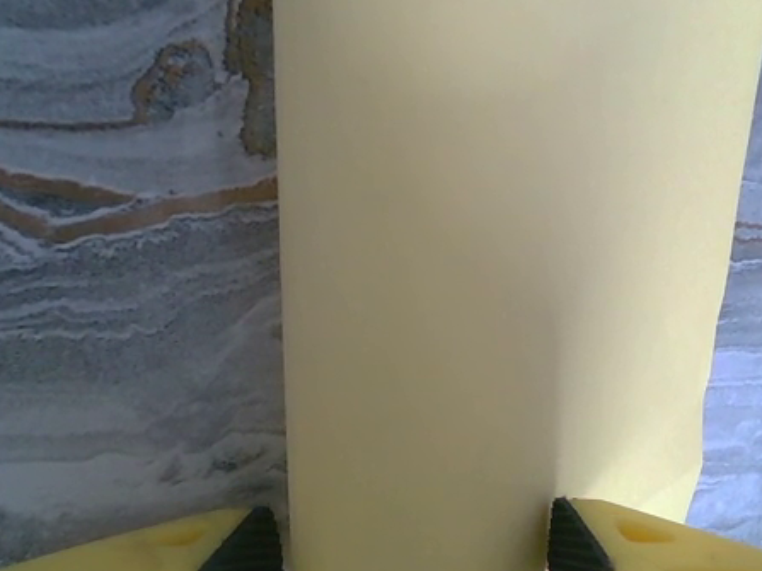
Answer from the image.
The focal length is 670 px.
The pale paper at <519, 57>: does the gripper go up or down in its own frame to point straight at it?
up
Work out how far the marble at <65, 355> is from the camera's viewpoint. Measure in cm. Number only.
7.4
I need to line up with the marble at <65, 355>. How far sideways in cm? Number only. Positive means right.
-3.8
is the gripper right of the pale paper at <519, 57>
No.
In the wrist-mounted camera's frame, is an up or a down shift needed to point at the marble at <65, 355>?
up
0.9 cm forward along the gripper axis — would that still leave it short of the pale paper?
Yes.
